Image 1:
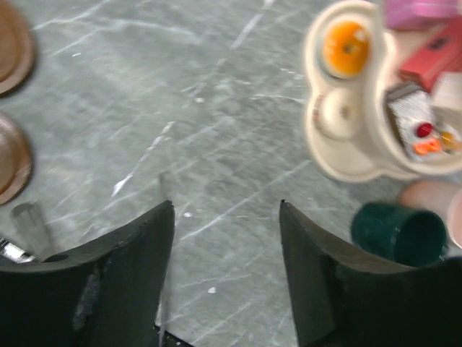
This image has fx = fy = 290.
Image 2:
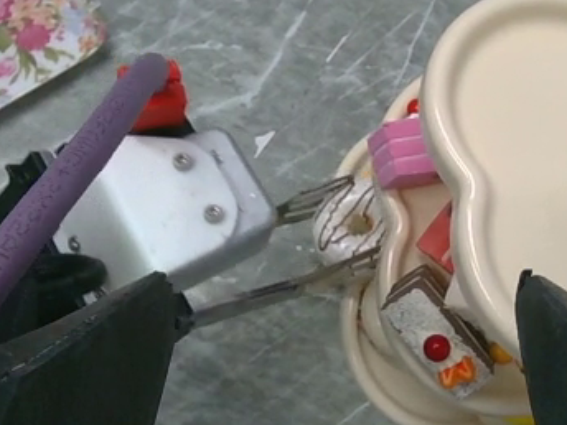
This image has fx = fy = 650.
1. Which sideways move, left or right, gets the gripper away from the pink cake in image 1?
left
